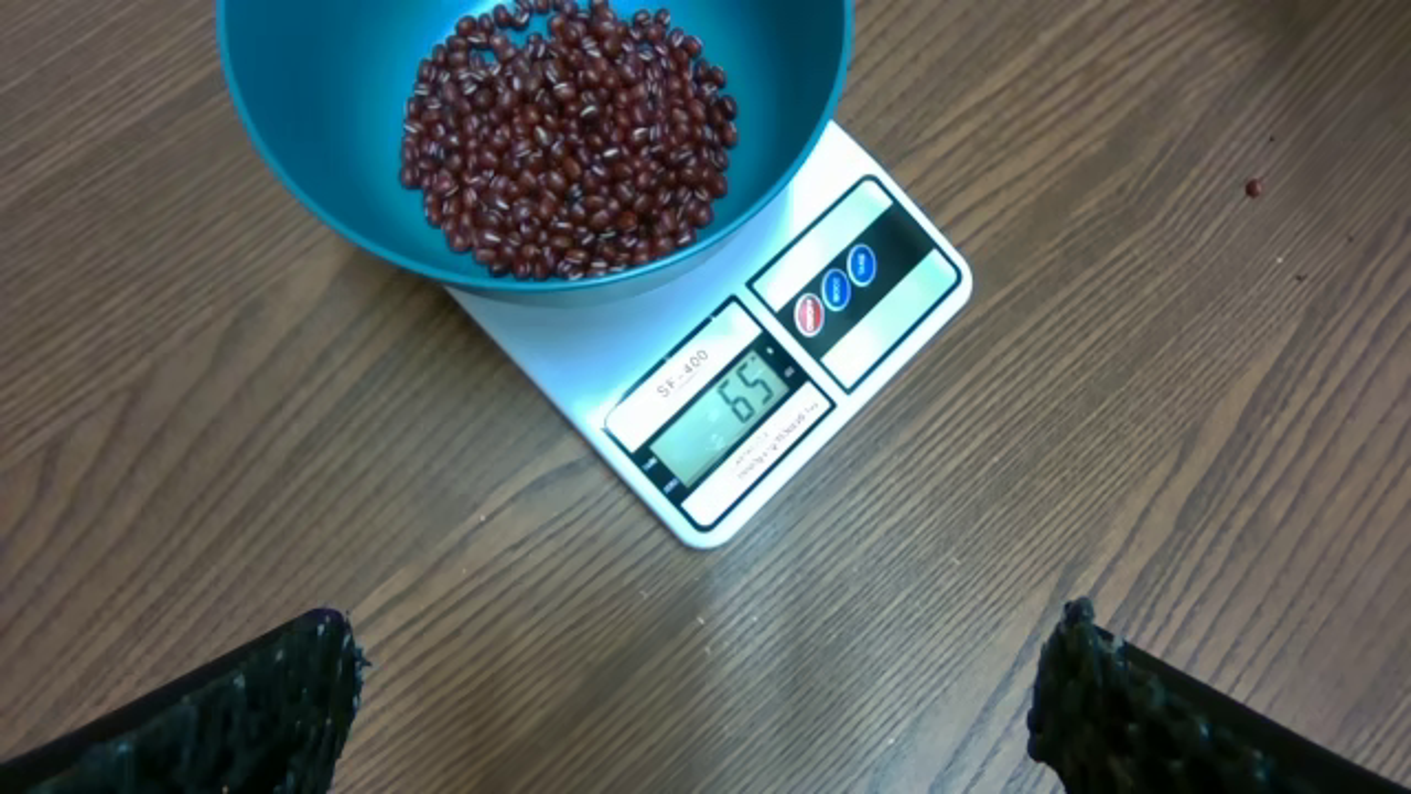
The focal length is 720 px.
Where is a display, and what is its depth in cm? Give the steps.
Location: (733, 406)
Opposite edges: (669, 469), (771, 367)
Size in pixels = √((771 − 669)² + (469 − 367)²) = 144 px
True size ≈ 5.2 cm
Distance = focal length × true size ÷ size in pixels = 720 × 5.2 ÷ 144 = 26.0 cm
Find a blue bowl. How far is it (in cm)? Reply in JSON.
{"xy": [320, 56], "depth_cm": 21.4}
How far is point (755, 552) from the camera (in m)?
0.27
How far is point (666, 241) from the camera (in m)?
0.24
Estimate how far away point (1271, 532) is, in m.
0.28
